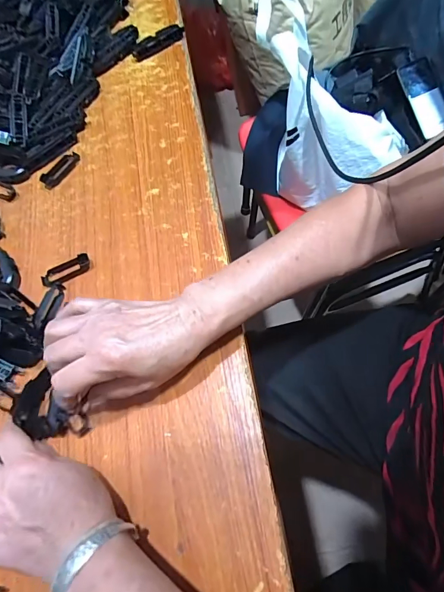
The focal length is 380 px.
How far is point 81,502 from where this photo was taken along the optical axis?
0.308m

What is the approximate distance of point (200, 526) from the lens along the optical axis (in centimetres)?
32.8

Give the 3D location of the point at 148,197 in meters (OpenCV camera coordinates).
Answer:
(-0.082, -0.118, 0.473)

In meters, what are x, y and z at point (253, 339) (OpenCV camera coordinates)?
(0.046, 0.057, 0.496)

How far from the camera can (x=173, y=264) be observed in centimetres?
43.0

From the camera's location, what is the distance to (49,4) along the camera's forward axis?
58.2 cm

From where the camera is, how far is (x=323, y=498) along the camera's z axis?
0.812 meters

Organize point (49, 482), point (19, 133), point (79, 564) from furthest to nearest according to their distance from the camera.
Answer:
point (19, 133) > point (49, 482) > point (79, 564)

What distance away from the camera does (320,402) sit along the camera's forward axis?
44.9 centimetres

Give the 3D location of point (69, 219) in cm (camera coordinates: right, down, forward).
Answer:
(-17.5, -9.2, 48.4)

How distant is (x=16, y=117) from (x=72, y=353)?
37.6 cm

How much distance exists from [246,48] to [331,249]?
0.758 meters

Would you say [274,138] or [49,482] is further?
[274,138]

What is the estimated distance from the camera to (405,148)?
56.9 cm

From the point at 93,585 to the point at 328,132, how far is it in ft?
1.706

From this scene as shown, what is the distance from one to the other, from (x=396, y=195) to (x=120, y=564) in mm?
356

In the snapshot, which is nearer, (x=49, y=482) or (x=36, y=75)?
(x=49, y=482)

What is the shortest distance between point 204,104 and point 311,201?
93.9 cm

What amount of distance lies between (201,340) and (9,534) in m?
0.195

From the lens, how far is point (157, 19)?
0.594m

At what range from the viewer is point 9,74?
55.8 centimetres

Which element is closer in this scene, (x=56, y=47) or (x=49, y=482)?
(x=49, y=482)

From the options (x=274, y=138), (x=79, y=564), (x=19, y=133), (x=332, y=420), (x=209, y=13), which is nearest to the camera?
(x=79, y=564)
